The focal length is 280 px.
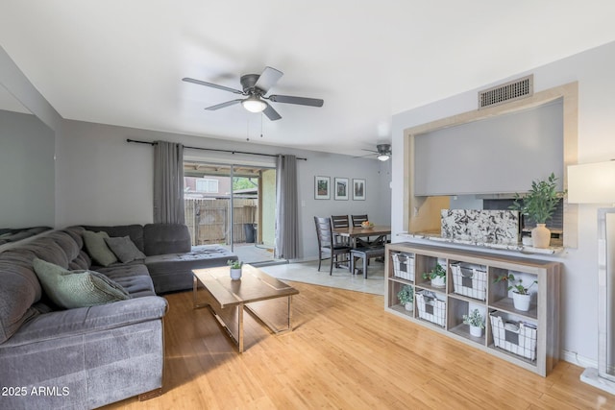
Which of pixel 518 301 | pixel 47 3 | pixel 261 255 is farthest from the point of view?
pixel 261 255

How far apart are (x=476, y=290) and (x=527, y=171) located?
1145 mm

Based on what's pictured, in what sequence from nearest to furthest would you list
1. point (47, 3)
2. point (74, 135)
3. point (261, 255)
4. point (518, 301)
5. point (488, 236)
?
point (47, 3), point (518, 301), point (488, 236), point (74, 135), point (261, 255)

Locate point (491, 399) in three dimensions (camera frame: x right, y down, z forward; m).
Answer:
(1.16, 1.23, 1.78)

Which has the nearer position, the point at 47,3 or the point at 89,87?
the point at 47,3

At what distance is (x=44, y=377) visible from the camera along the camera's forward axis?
4.93 feet

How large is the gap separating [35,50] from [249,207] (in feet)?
13.1

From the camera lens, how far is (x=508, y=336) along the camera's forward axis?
226 cm

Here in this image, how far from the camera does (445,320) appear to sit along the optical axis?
105 inches

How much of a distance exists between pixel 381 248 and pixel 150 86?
4.03 metres

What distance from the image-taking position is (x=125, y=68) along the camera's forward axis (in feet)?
8.07

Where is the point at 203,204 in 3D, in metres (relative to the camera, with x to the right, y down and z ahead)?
(-1.97, -0.02, 5.32)

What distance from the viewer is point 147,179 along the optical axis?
14.8ft

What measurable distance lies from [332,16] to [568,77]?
192 centimetres

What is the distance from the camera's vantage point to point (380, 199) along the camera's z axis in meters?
7.29

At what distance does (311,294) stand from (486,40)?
3242mm

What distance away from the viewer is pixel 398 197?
3.53m

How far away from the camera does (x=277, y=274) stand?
16.1 feet

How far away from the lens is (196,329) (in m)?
2.75

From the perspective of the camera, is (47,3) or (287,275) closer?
(47,3)

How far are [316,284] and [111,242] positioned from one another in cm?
287

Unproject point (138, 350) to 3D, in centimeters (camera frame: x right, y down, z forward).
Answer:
(-102, 89, 171)
